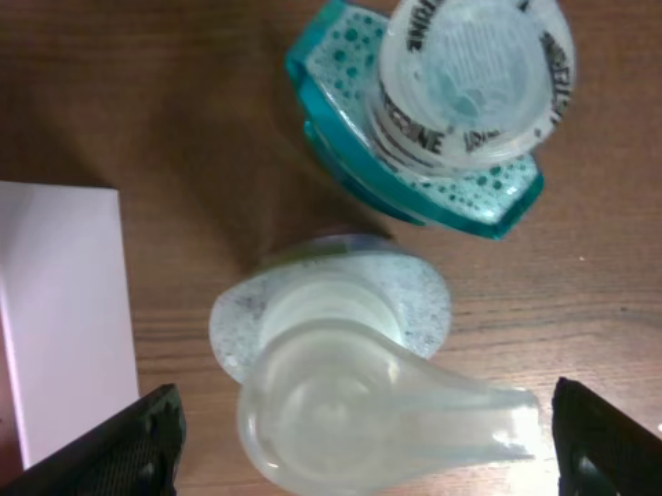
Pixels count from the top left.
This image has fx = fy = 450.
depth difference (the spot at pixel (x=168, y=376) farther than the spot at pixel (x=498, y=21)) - 0.187 m
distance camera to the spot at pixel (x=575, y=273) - 0.247 m
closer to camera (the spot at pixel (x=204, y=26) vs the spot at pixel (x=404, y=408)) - The spot at pixel (x=404, y=408)
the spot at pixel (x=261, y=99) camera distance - 0.238 m
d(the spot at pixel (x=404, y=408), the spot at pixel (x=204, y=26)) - 0.223 m
